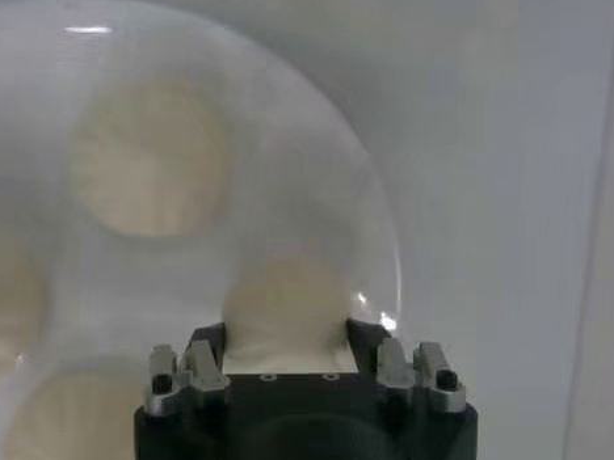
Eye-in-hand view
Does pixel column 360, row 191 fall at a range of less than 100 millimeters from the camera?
no

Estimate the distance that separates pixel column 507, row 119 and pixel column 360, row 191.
147 millimeters

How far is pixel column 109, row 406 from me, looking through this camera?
246 millimeters

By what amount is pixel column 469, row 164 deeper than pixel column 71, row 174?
103 millimeters

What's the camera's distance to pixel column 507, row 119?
329 millimeters

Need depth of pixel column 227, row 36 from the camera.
218 millimeters

